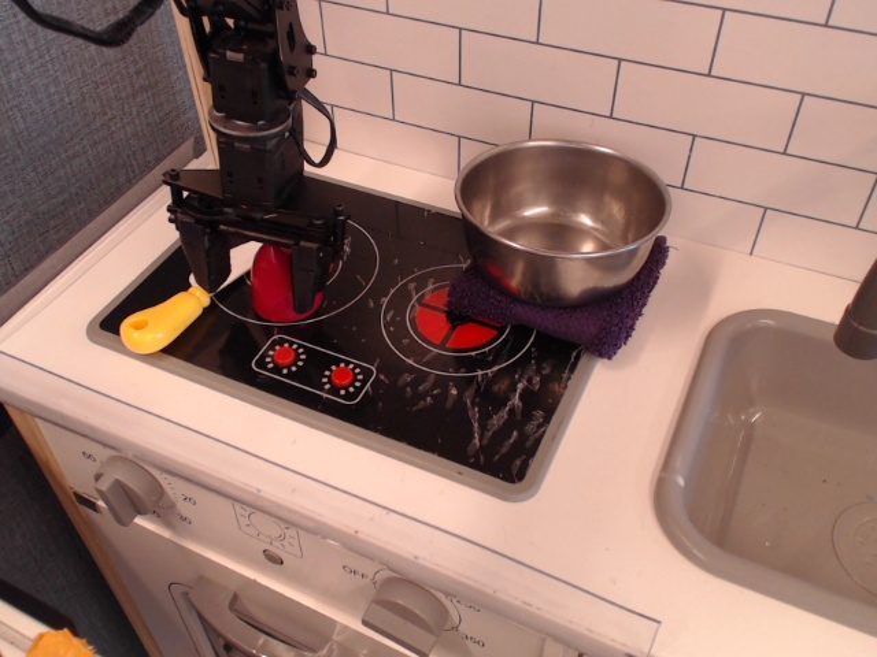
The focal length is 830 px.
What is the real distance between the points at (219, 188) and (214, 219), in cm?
1.9
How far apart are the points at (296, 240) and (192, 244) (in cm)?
5.9
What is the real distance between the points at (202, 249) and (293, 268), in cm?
5.3
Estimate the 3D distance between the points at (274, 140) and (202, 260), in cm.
8.7
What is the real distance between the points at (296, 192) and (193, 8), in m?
0.10
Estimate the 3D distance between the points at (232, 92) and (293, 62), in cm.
3.2
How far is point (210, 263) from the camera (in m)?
0.46
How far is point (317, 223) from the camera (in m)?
0.43
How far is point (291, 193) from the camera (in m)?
0.43
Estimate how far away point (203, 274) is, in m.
0.46
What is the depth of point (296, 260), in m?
0.43
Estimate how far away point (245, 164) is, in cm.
41.0
